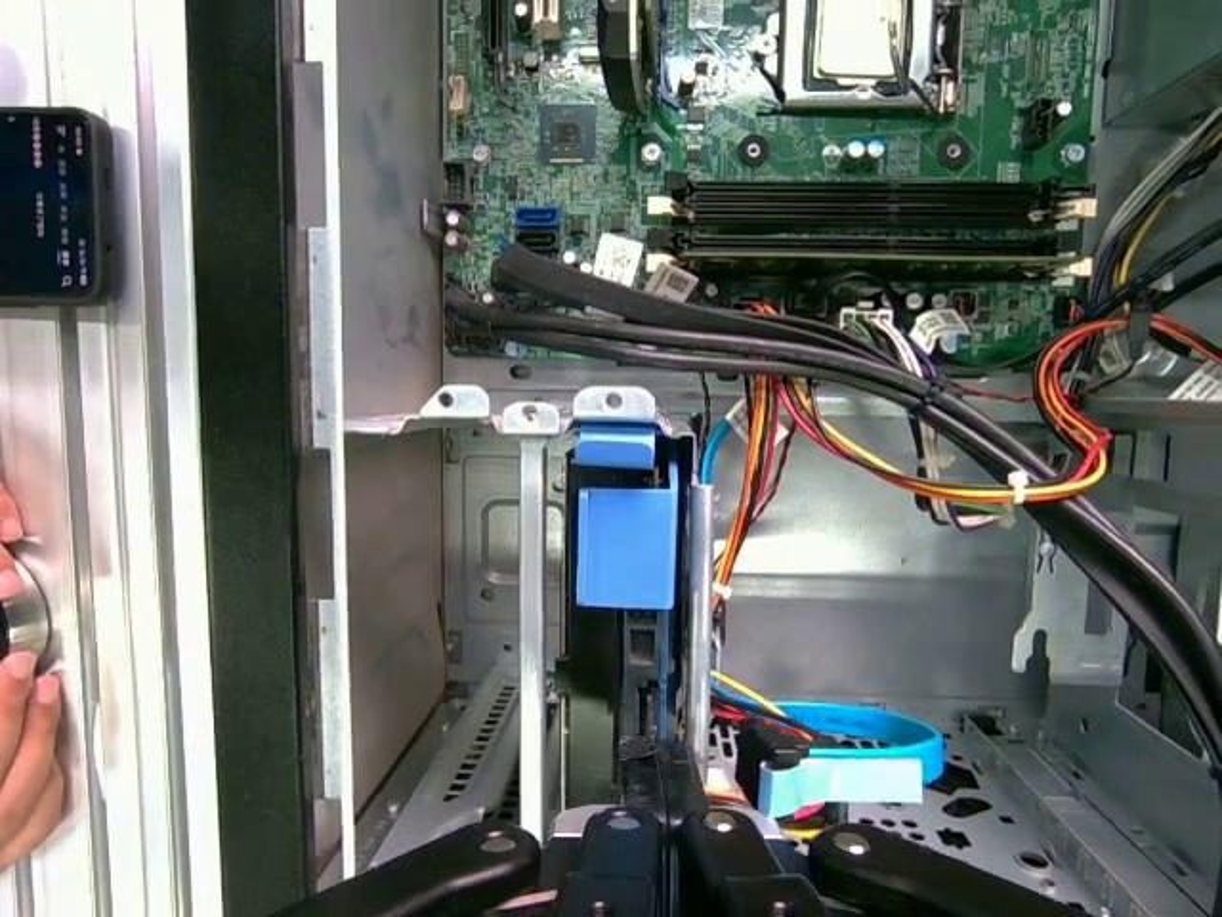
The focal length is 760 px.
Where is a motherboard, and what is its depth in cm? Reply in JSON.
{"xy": [816, 153], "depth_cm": 28.5}
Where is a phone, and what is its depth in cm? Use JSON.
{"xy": [58, 167], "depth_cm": 30.8}
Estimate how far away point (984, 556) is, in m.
0.31
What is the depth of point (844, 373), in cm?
23.4
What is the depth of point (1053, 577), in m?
0.25
